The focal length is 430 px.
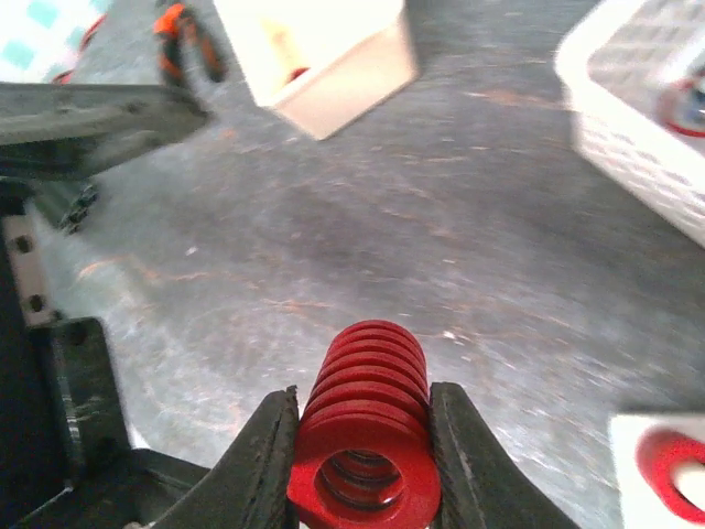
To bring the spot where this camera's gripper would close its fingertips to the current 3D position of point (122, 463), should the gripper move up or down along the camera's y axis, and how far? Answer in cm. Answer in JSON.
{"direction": "down", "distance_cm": 3.9}

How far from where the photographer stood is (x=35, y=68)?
0.547 metres

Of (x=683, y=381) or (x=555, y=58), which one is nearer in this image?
(x=683, y=381)

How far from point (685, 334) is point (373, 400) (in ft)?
0.715

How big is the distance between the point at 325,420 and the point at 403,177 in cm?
24.8

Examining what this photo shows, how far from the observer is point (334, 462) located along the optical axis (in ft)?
0.301

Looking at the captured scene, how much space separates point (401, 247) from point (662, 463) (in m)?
0.181

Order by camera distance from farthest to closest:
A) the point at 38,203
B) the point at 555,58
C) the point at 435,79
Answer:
the point at 38,203 > the point at 435,79 > the point at 555,58

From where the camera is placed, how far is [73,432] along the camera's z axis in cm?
14.1

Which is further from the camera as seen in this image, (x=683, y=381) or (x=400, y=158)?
(x=400, y=158)

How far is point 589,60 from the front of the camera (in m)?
0.193

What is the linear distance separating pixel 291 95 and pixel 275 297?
14.6 cm

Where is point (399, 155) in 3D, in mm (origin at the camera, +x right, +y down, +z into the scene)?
(36, -78, 313)

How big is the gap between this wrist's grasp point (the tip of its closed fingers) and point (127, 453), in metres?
0.110

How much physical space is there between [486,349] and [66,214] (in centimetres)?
43.2

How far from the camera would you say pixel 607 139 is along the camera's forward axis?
213 mm

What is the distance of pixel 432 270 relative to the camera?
0.284 metres

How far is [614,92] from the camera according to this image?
9.10 inches

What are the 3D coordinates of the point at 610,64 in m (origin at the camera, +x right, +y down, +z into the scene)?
(0.129, -0.097, 0.208)

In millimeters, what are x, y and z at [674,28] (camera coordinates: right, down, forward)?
(168, -121, 219)

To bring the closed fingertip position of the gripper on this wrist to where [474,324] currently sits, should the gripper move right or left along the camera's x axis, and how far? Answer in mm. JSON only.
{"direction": "right", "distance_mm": 76}

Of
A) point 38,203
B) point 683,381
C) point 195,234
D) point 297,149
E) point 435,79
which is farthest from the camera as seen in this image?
point 38,203

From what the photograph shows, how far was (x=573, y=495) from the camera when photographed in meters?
0.225

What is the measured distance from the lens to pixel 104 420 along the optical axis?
15.1 cm

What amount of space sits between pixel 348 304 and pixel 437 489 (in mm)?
223

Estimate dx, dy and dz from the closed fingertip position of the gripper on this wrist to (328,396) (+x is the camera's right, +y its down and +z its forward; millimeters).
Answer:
(-5, -5, -6)

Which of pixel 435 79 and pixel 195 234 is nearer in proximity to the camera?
pixel 435 79
